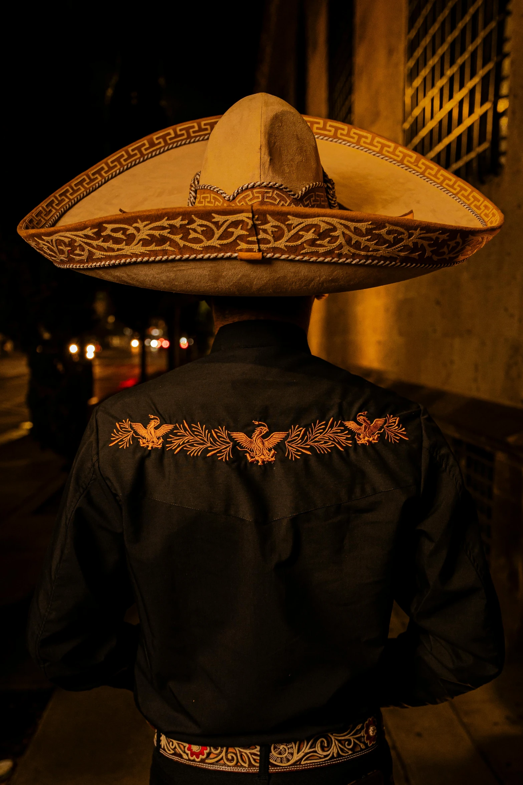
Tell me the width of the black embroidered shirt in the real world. 54.8 centimetres.
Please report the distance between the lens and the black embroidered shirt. 85.8 centimetres.
